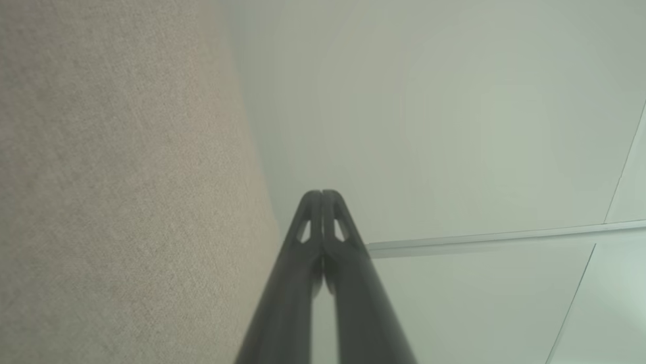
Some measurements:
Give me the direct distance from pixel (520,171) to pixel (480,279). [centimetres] 43.8
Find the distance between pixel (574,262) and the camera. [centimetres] 98.9
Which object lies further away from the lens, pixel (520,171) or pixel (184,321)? pixel (520,171)
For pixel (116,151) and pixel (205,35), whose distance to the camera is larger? pixel (205,35)
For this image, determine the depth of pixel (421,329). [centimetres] 118.7
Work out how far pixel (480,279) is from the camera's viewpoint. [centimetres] 105.6
